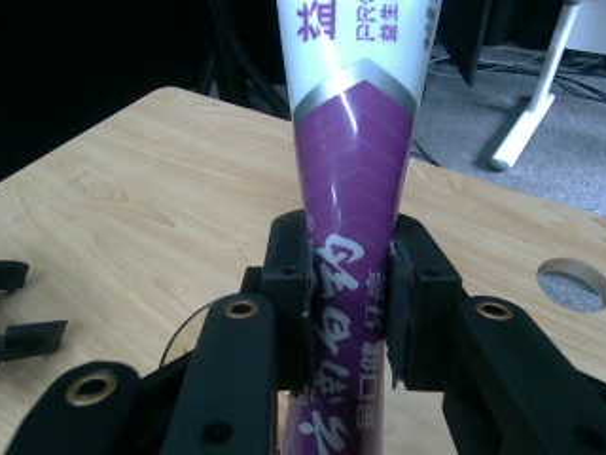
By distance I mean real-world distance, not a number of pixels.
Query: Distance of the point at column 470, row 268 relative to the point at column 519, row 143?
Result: Just about 122.4 cm.
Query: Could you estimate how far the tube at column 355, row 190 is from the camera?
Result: 8.3 cm.
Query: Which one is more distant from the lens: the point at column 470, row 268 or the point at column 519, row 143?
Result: the point at column 519, row 143
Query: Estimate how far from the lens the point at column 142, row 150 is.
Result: Maybe 48.6 cm.
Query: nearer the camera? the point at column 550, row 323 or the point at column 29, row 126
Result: The point at column 550, row 323, by the look of it.
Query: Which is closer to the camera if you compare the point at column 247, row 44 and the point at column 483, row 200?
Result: Closer: the point at column 483, row 200
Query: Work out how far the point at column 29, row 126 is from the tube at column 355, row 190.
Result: It comes to 120.7 cm.
